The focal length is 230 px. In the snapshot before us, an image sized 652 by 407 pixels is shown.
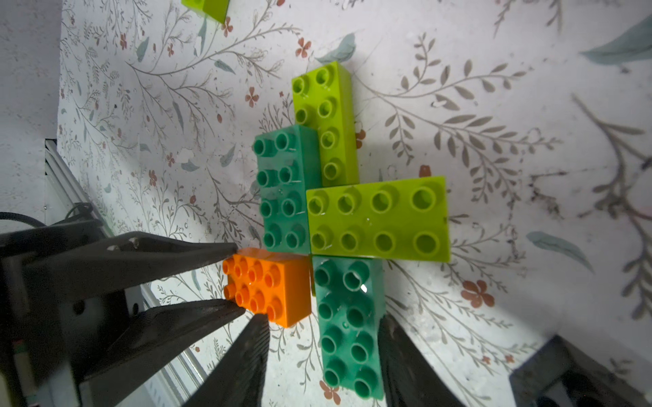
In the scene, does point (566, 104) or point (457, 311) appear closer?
point (566, 104)

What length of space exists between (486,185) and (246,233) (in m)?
0.175

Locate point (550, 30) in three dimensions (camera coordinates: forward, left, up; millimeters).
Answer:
(96, -96, 66)

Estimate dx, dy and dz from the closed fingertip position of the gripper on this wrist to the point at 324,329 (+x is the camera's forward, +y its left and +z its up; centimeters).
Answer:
(2.1, 0.0, -1.1)

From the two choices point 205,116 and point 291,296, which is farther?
point 205,116

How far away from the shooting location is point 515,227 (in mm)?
107

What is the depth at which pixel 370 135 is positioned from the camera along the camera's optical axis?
137 millimetres

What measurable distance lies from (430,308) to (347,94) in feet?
0.404

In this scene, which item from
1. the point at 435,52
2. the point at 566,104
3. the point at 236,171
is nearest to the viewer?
the point at 566,104

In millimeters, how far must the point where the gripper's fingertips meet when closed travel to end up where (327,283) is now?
19

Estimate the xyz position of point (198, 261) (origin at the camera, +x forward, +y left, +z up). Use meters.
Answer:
(0.137, 0.075, -0.035)

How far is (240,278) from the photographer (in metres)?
0.146

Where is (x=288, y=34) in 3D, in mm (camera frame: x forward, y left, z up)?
(160, 24, 109)

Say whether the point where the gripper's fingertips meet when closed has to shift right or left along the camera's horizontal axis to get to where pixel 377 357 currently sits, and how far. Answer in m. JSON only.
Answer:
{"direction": "right", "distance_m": 0.024}

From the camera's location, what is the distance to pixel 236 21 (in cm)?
18.4

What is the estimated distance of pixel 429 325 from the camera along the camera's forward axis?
0.425ft

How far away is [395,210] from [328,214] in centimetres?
3.0

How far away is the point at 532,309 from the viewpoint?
0.349ft

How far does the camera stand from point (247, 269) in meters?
0.141

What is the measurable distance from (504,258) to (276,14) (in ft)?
0.659

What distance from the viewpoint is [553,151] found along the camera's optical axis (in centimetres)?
9.8

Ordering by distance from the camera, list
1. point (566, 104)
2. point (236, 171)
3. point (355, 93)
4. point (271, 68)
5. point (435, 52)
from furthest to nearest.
point (236, 171) → point (271, 68) → point (355, 93) → point (435, 52) → point (566, 104)

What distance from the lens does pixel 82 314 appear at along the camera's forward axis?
116mm

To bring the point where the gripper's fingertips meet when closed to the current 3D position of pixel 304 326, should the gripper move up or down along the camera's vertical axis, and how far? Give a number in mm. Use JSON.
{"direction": "down", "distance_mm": 41}

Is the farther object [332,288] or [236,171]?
[236,171]

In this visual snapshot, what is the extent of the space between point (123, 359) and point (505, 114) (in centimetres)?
21.9

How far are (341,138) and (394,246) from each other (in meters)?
0.060
